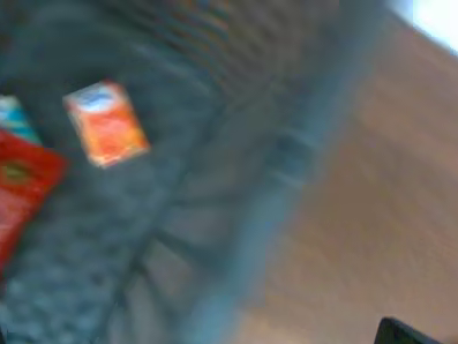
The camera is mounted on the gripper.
If a wipe transition reveals the image starting from the left edge, is the gripper revealed before or after the orange pack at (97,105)? After
Would pulling the orange pack to the right bring it closer to the centre of the photo? Yes
